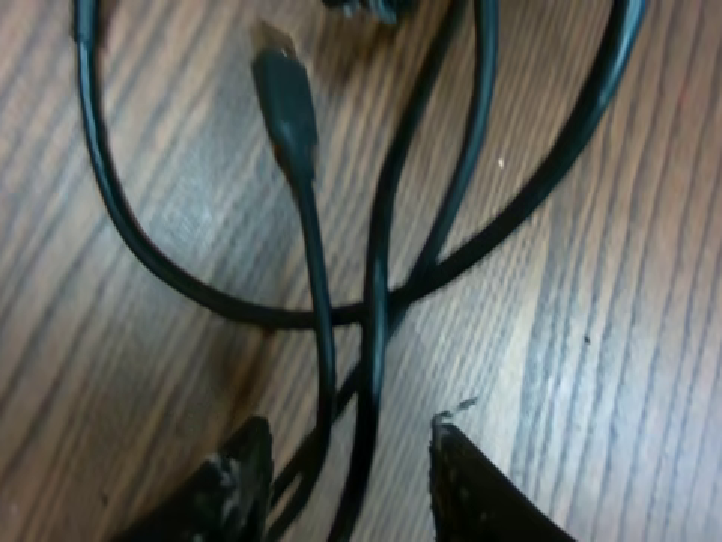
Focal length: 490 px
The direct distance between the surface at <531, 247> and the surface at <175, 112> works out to 4 inches.
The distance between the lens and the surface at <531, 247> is 6 inches.
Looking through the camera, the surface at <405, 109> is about 6 inches away.
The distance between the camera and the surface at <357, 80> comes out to 6 inches.
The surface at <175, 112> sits 5 inches from the camera.
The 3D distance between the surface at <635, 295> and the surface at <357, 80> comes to 4 inches.
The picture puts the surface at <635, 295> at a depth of 6 inches.
